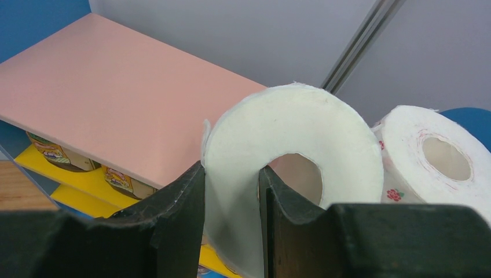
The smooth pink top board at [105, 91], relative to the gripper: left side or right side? Left
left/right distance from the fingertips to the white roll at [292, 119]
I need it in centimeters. Right 3.2 cm
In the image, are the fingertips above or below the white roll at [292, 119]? Below
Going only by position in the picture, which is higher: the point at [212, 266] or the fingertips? The fingertips
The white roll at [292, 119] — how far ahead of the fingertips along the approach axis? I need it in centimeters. 1.0 cm
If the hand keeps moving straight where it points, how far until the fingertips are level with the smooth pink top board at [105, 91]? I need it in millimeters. 146 mm
